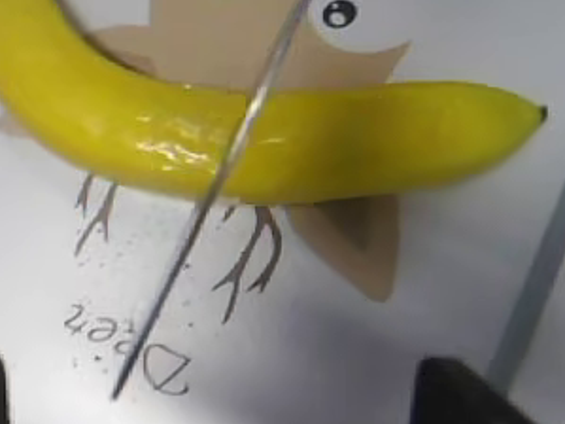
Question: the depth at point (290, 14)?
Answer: 31 cm.

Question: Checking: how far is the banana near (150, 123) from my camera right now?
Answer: Depth: 27 cm.

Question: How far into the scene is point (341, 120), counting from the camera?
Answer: About 27 cm from the camera.

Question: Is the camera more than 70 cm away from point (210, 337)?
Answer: no

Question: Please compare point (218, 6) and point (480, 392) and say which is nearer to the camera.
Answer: Point (480, 392).

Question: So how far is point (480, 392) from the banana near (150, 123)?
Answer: Just about 18 cm.

